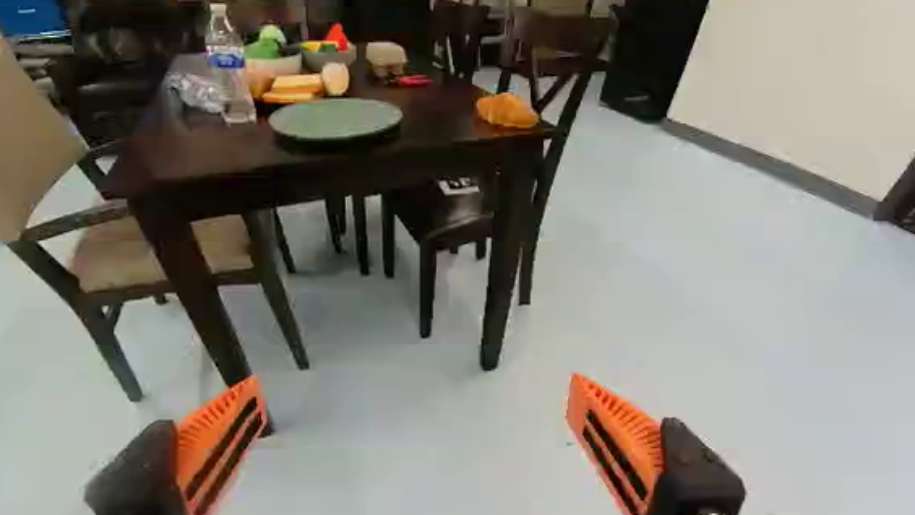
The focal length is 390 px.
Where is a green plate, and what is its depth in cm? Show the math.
Location: (338, 117)
Opposite edges: (270, 119), (401, 119)
Size in the image = 401 - 270 = 131 px
Actual size ≈ 24.0 cm
Depth = focal length · actual size / size in the image = 390 · 24.0 / 131 = 71.5 cm
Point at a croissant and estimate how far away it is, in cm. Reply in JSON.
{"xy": [503, 109], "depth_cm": 73.2}
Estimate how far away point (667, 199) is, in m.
2.086
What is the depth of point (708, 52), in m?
2.570
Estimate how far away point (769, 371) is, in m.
1.193
